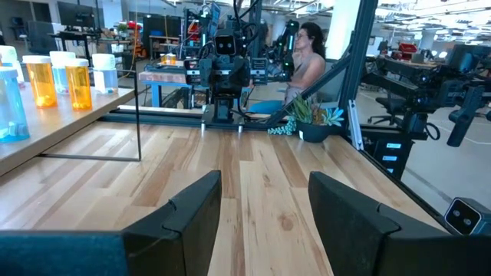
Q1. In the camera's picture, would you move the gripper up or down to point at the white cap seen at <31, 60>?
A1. Up

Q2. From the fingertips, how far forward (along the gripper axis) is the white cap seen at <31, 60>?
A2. About 212 mm

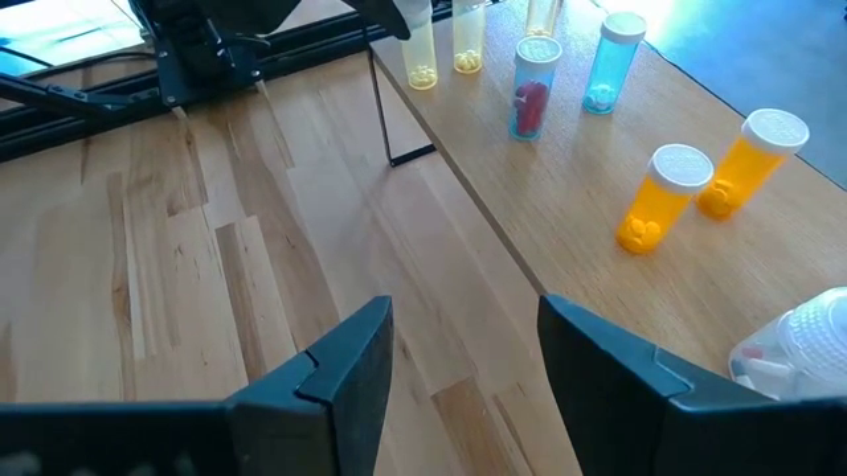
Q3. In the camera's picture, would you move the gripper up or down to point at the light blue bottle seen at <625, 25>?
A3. Up

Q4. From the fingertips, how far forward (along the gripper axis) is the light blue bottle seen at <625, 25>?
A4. About 188 mm

